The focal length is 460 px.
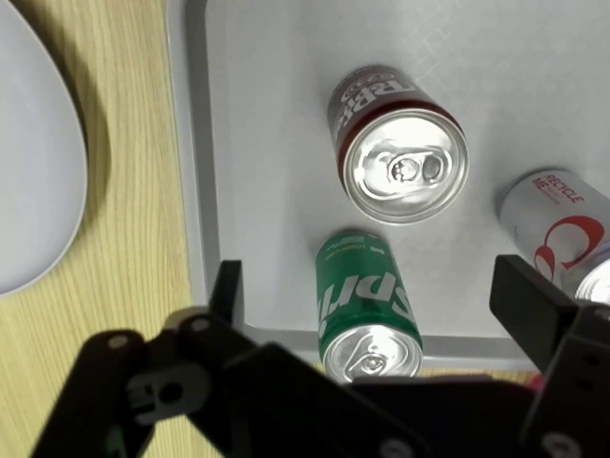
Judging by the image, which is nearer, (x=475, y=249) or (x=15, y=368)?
(x=475, y=249)

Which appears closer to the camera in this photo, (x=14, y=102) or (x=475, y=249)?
(x=14, y=102)

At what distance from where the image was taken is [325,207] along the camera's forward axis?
1.072ft

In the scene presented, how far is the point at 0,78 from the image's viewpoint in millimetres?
285

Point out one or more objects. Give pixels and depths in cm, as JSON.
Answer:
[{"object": "dark red Dr Pepper can", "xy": [397, 143], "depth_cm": 20.4}, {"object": "Sprite can", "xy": [368, 308], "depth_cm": 25.2}, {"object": "silver can", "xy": [588, 235], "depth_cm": 24.2}, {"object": "grey tray", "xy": [276, 127], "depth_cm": 30.0}]

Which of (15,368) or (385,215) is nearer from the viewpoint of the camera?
(385,215)

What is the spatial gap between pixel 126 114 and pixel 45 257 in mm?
129

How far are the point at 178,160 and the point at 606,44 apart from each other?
0.27 m

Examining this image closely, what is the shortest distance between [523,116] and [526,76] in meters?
0.03

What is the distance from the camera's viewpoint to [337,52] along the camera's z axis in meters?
0.28

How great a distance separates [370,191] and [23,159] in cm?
24.6

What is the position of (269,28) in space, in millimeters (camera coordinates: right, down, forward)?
(-21, -118, 272)

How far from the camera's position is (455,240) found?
1.112 ft

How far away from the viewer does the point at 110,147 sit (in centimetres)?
30.9

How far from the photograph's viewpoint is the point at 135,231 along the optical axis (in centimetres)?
34.0

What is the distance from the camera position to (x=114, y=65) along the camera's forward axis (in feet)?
0.93

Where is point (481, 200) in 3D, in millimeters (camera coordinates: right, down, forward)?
(120, -20, 324)

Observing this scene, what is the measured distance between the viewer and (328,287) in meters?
0.29
